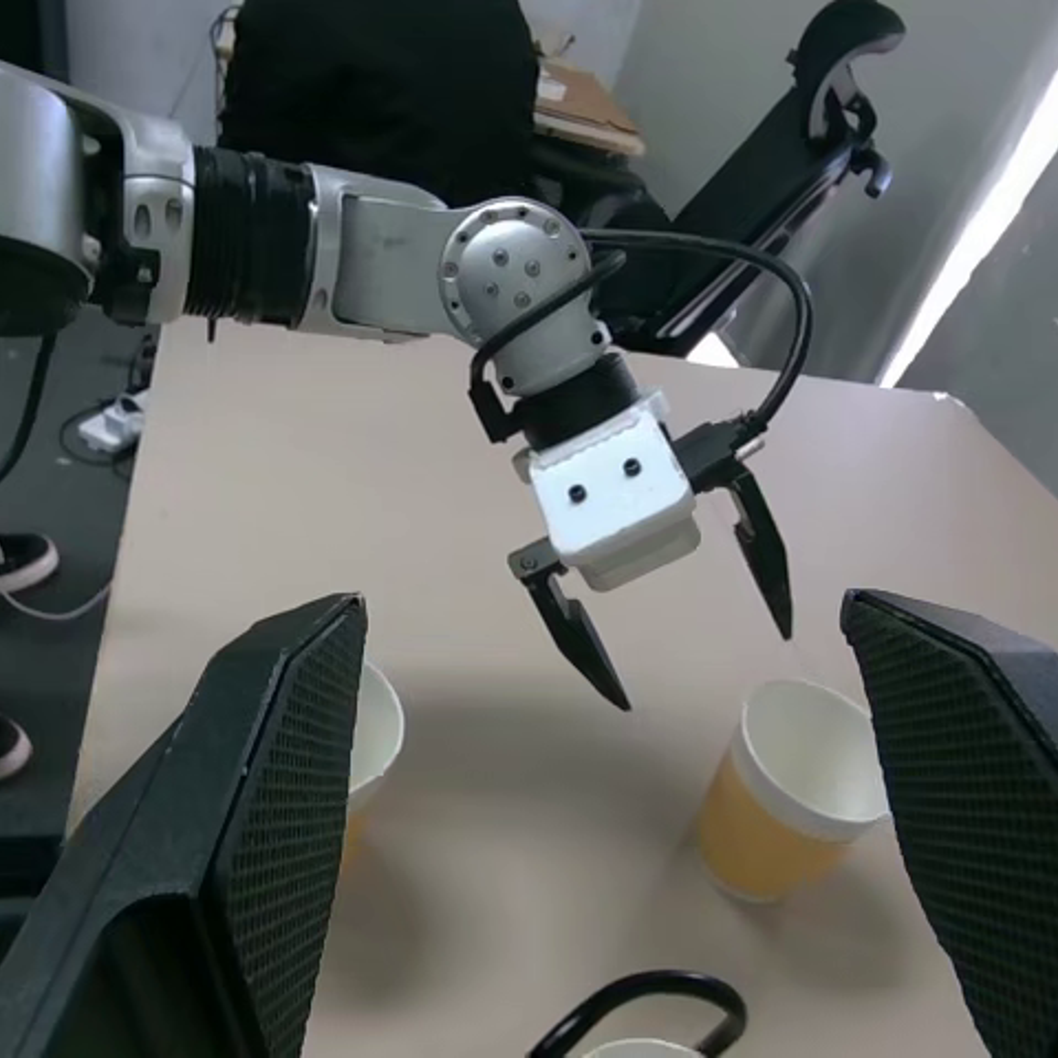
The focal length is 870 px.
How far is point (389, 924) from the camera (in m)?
0.349
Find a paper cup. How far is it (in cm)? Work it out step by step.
Pixel: (796, 732)
Edge pixels: (756, 900), (842, 697)
Size in the image = √((842 − 756)² + (900 − 697)²) = 220 px
Real size ≈ 10.2 cm
Depth = focal length × real size ÷ size in the image = 870 × 10.2 ÷ 220 = 40.3 cm
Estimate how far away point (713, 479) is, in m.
0.301
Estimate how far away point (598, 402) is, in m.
0.324
